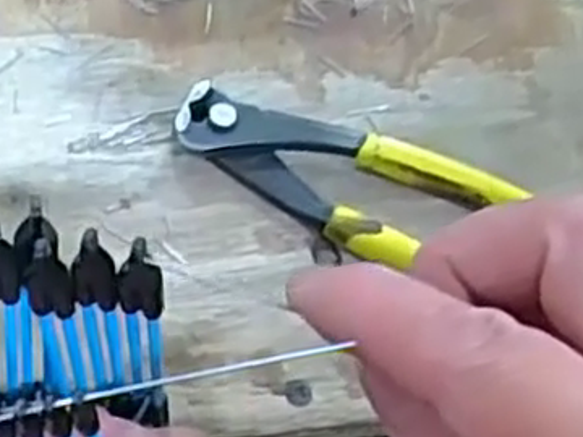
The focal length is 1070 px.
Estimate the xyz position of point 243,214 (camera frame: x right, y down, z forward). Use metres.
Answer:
(-0.016, -0.001, 0.369)

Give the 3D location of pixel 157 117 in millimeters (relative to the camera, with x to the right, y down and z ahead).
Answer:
(-48, -36, 381)

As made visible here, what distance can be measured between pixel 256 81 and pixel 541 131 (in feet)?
0.348

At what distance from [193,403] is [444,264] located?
15.2 centimetres

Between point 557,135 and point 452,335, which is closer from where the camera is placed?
point 452,335

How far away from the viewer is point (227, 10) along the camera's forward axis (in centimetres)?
41.2

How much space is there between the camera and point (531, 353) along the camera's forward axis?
16.6 centimetres

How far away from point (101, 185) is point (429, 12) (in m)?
0.155

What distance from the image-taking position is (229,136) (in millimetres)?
368

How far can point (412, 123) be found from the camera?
0.399 metres

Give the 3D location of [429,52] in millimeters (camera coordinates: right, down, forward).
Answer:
(52, -64, 422)

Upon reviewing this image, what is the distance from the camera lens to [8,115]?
36.7cm

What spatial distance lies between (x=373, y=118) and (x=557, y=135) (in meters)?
0.070

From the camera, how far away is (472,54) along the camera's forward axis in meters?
0.426

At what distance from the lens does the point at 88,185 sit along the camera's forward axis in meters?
0.359

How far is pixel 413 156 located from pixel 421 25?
0.249 feet

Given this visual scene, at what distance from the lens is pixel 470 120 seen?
407mm

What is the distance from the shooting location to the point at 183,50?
0.396 metres

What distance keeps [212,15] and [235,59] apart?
0.89 inches
